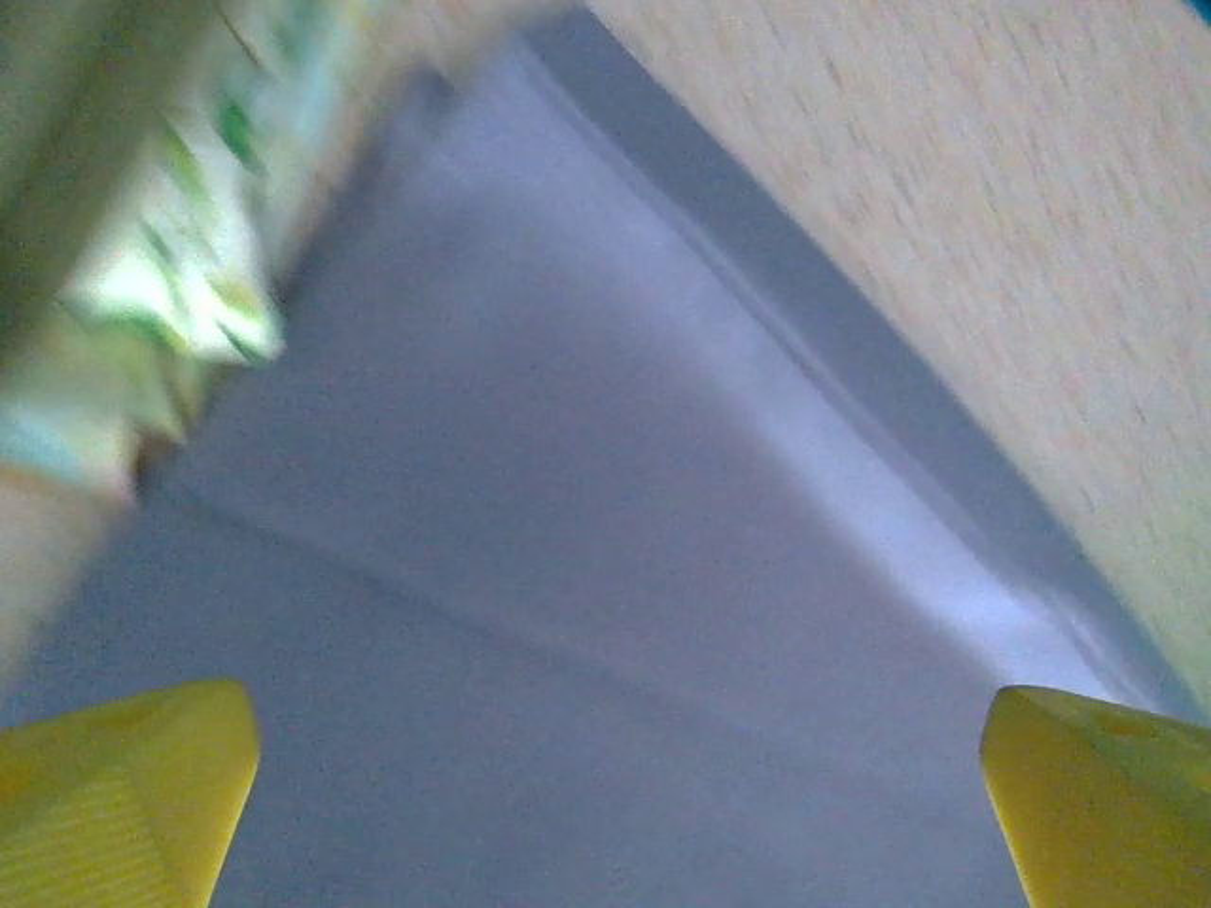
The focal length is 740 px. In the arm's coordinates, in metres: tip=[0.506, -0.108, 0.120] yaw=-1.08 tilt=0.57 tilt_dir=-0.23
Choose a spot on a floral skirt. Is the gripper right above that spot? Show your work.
Floral skirt: pixel (171, 248)
Where the gripper would land: (461, 565)
Error right in the image: about -0.056 m
Error up in the image: about 0.066 m
Image right, in the arm's axes = (cos(yaw), sin(yaw)) = (cos(-1.08), sin(-1.08)) = (0.471, -0.882)
Image up, in the arm's axes = (-sin(yaw), cos(yaw)) = (0.882, 0.471)
Move = error right * image right + error up * image up = -0.056 * (0.471, -0.882) + 0.066 * (0.882, 0.471) = (0.032, 0.080) m
Target = tip + move = (0.506, -0.108) + (0.032, 0.080) = (0.538, -0.028) m
Length of the move = sqrt(0.032^2 + 0.080^2) = 0.086 m
Lined up (within 0.02 m)? 0.086 >= 0.02, so no
